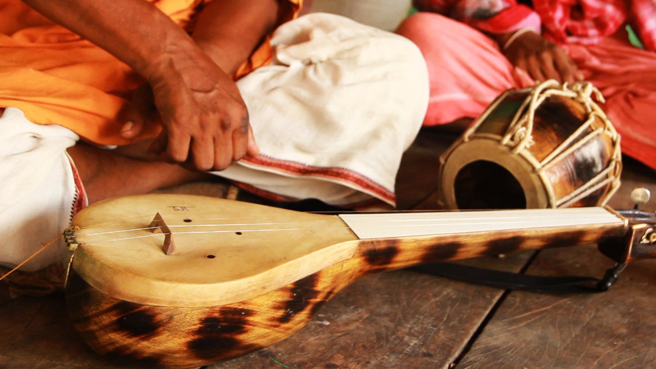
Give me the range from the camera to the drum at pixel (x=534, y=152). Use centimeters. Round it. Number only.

125

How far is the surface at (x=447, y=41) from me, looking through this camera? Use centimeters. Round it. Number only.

171

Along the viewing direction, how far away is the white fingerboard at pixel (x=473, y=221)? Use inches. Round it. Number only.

45

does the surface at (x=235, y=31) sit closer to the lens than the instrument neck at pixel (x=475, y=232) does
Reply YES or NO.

NO

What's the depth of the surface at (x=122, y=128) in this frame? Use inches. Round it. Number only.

47

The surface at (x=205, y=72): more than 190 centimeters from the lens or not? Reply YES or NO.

NO

